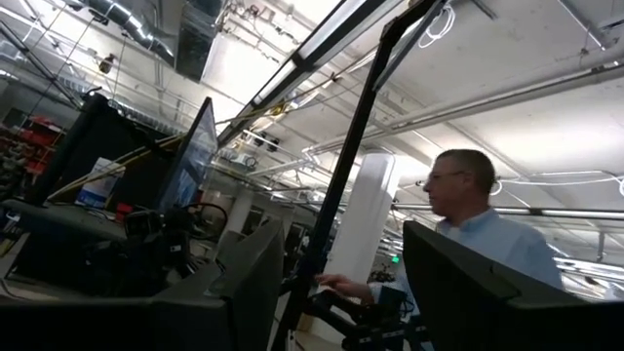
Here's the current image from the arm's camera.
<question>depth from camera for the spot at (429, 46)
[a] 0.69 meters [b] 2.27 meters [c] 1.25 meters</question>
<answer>[b]</answer>
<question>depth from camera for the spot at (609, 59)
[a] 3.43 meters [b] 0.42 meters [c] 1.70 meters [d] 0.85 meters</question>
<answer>[c]</answer>
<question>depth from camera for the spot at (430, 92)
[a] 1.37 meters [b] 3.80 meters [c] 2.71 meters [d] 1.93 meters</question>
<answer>[c]</answer>
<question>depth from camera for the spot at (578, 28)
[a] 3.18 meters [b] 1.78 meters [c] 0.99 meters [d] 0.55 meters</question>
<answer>[b]</answer>
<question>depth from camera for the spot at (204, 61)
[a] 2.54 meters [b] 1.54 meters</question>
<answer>[a]</answer>
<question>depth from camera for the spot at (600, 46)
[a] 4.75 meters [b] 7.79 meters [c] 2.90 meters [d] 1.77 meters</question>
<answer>[d]</answer>
